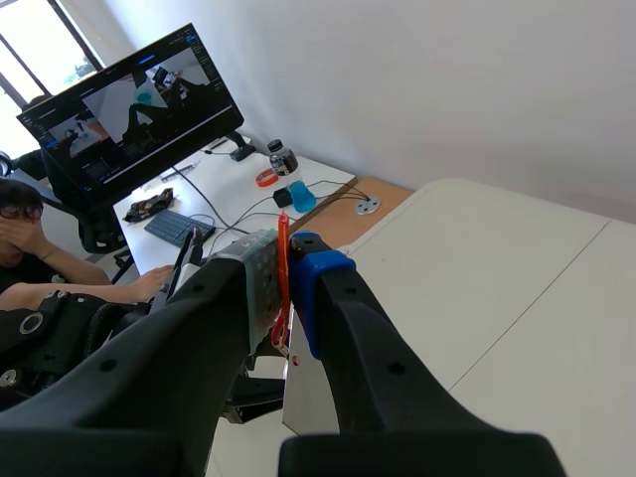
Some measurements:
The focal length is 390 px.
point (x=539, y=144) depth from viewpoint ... 66 cm
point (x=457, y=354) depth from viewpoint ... 42 cm
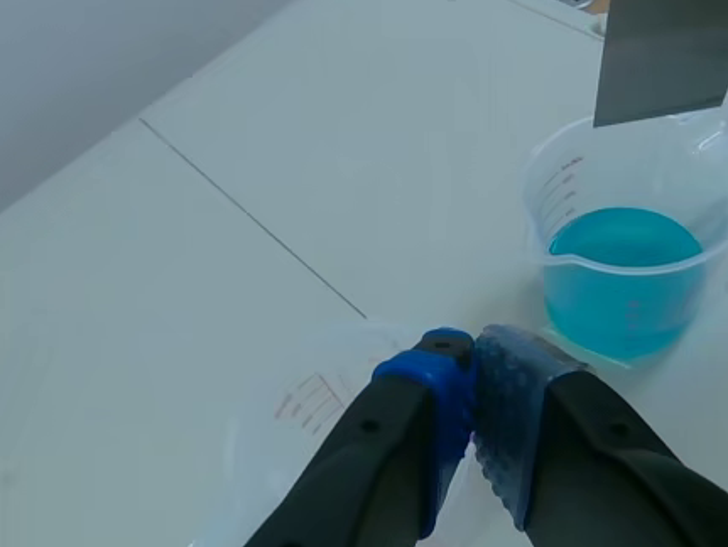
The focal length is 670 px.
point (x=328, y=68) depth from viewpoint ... 52 cm
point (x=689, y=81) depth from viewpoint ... 22 cm
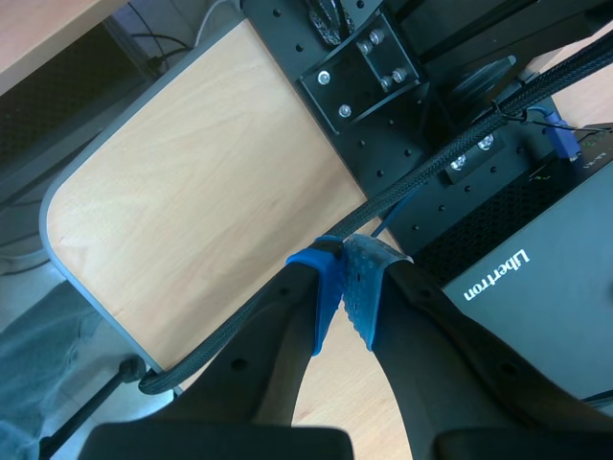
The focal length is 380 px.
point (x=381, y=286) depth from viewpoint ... 11 cm
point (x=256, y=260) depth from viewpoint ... 33 cm
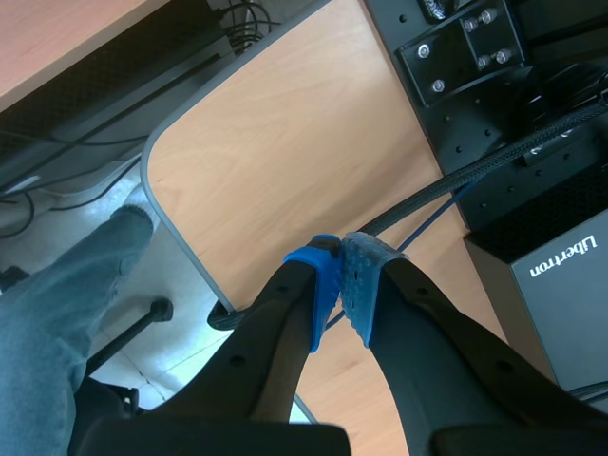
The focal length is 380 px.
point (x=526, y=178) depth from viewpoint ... 35 cm
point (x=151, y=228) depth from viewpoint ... 101 cm
